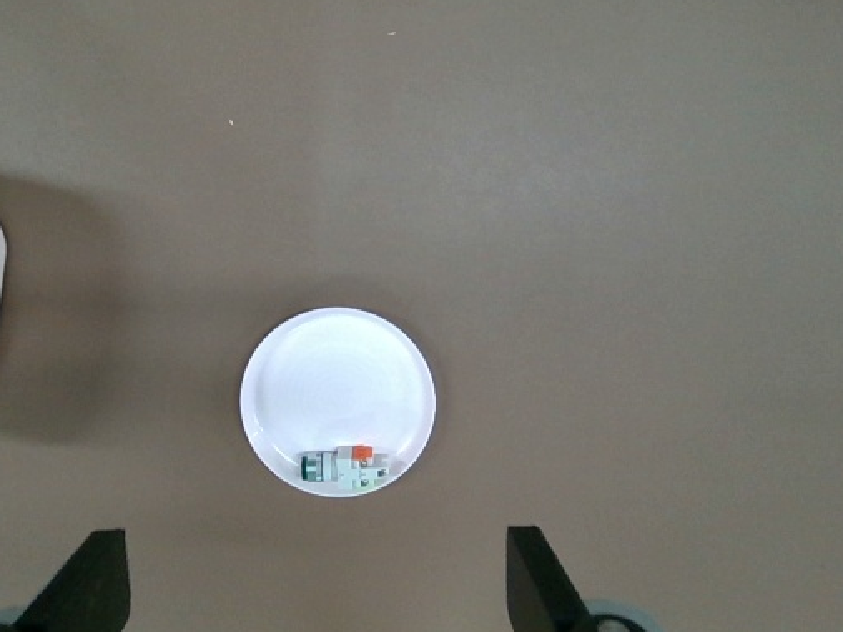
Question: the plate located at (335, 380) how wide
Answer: Around 18.3 centimetres

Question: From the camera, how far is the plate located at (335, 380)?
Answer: Around 61.6 centimetres

